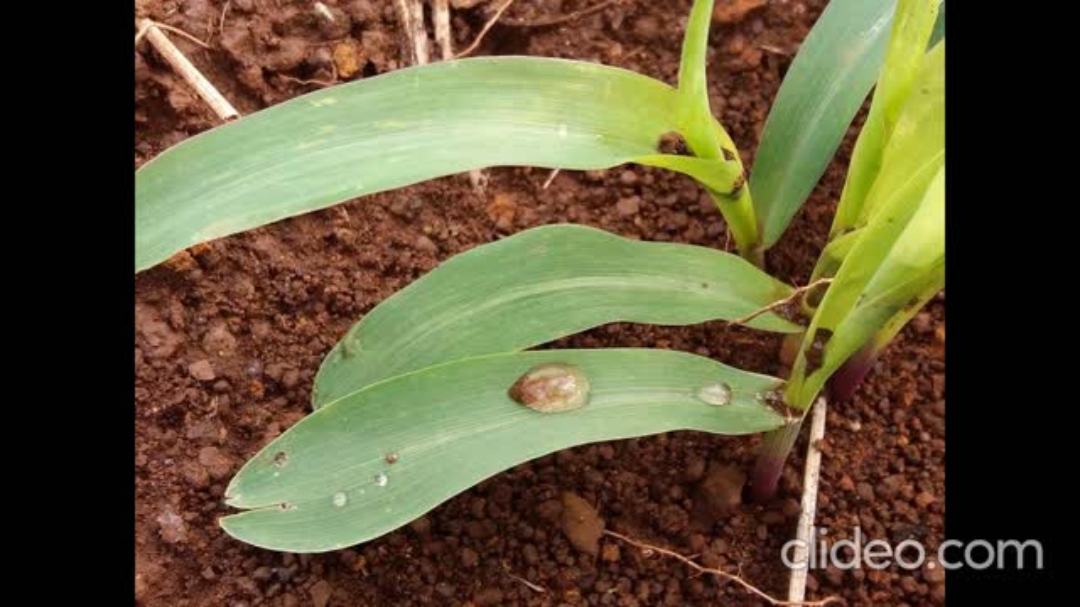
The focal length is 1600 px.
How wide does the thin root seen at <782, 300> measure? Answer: It's about 0.1 cm across.
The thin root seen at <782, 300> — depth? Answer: Roughly 23.7 cm.
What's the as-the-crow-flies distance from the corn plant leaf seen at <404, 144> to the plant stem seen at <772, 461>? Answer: About 7.8 cm.
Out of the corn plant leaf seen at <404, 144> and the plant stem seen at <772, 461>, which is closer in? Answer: The corn plant leaf is the nearer one.
